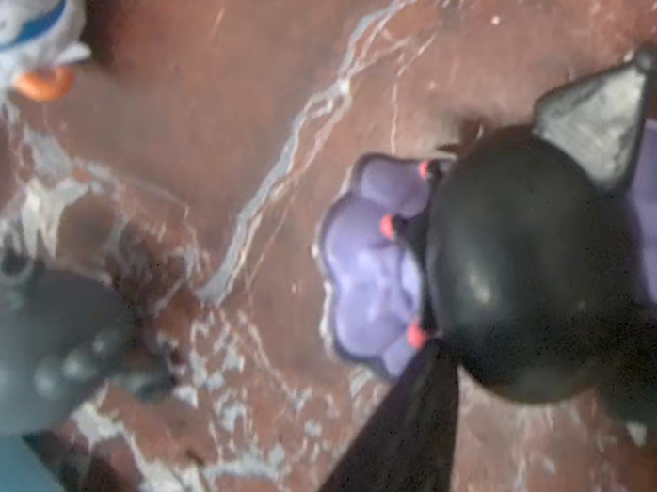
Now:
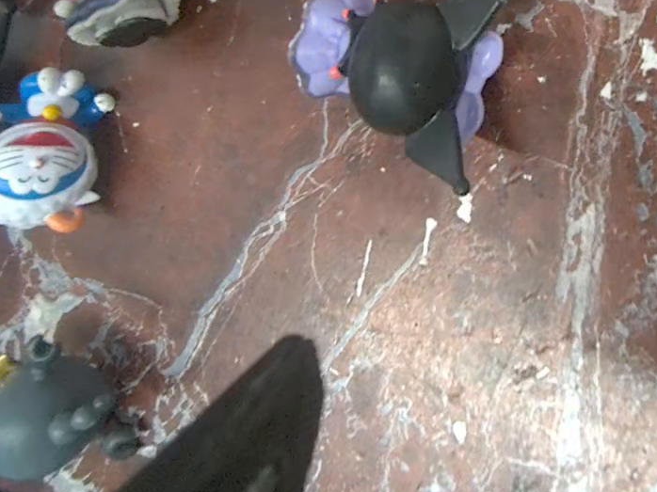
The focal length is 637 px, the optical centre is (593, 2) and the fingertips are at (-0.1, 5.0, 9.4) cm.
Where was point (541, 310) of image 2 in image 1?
out of view
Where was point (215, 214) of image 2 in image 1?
[249, 81]
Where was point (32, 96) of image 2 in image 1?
out of view
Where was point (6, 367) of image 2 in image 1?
out of view
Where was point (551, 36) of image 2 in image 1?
out of view
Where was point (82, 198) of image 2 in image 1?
[65, 53]
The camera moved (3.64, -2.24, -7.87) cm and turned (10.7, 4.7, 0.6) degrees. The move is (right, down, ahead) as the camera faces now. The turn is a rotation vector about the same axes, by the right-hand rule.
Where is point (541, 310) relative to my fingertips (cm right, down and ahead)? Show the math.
Same point in image 1: out of view, so can't triangulate
Depth by eye: about 17.6 cm
Right of the camera: about -1.4 cm
Down from the camera: about 8.0 cm
From the fingertips = (right, down, depth) - fingertips = (-1.4, 8.0, 17.6) - (-0.1, 5.0, 9.4) = (-1.3, 3.0, 8.2) cm
If I closed now, would that point be between the fingertips? no
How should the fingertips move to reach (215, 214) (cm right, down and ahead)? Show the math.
Same point in image 1: (249, 81)
Lens distortion: small
With the camera's turn undone = (249, 81) rotated by (-10.7, -4.7, -0.6) degrees = (162, 218)
Shift in x = 162 - 215 = -53 px
Pixels from centre = 162 - 593 = -431 px
Depth = (focal length * move right - pixels from centre * move ahead) / shift = (637 * 3.64 - (-431) * (-7.87)) / (-53) = (2318.68 - 3391.97) / (-53) = -1073.29 / (-53) = 20.3 cm
Right of the camera: about -12.1 cm
Down from the camera: about 6.3 cm
From the fingertips = (right, down, depth) - fingertips = (-12.1, 6.3, 20.3) - (-0.1, 5.0, 9.4) = (-12.0, 1.3, 10.9) cm
If I closed now, would that point be between the fingertips? no
